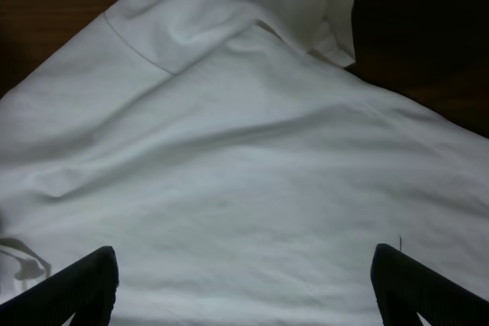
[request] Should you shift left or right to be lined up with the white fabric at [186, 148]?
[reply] left
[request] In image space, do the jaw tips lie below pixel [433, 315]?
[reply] no
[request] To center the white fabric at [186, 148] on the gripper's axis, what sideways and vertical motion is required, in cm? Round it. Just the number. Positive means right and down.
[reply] -5, 2
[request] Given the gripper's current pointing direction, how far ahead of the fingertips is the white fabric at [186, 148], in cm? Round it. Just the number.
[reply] 16
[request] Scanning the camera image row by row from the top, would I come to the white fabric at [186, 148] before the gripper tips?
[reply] yes
